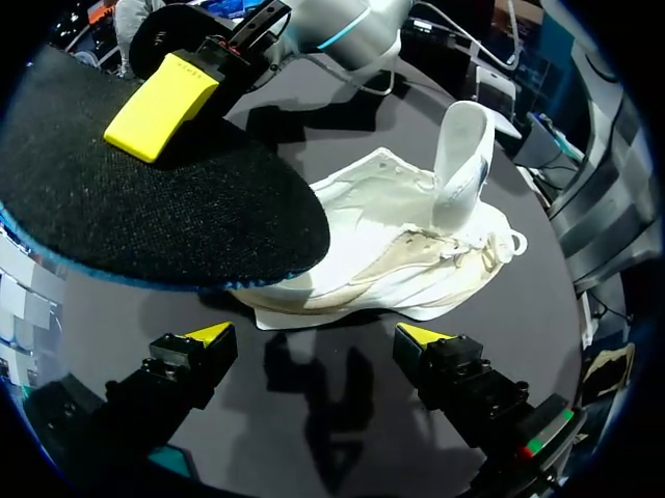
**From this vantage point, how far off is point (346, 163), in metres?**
Around 0.285 m.

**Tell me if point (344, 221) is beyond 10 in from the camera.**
no

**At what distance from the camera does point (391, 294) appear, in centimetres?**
About 13.6 cm from the camera.

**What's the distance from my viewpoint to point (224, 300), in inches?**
8.0 in or so.

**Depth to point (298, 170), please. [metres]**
0.280 m, roughly.

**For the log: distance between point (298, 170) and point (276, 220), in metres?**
That's roughly 0.221 m.

